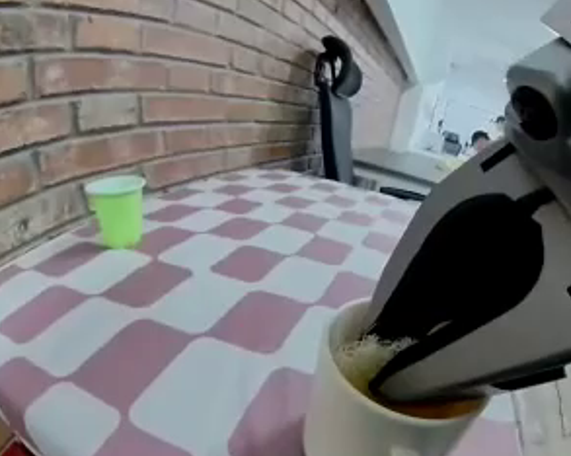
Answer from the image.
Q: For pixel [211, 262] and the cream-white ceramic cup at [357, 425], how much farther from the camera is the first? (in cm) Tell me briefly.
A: Estimated 28.4 centimetres.
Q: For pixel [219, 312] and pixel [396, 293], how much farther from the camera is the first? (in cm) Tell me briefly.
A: Estimated 16.2 centimetres.
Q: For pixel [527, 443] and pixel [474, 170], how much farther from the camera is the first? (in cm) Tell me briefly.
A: Estimated 59.7 centimetres.
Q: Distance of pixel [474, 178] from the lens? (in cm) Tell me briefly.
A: Pixel [474, 178] sits about 10.9 centimetres away.
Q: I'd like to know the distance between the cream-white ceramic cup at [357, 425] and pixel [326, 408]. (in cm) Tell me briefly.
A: It's about 1.6 centimetres.
